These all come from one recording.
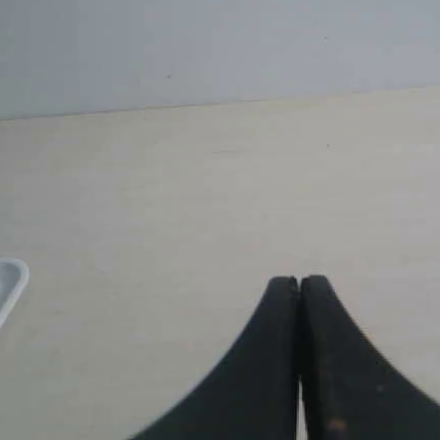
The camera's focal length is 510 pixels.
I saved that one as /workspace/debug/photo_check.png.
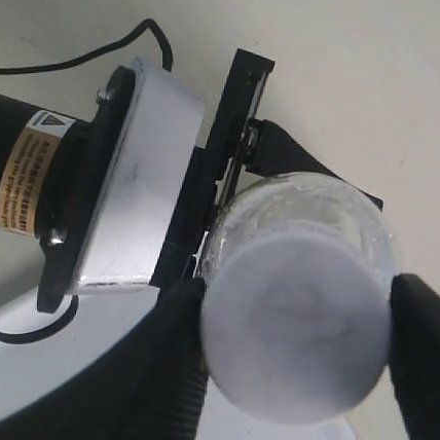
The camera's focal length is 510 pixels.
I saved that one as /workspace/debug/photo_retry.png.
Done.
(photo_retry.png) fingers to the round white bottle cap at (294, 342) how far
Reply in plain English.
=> Measured from the fingertips, the round white bottle cap at (294, 342) is 1.6 cm away.
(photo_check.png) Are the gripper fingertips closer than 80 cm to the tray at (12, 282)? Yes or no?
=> yes
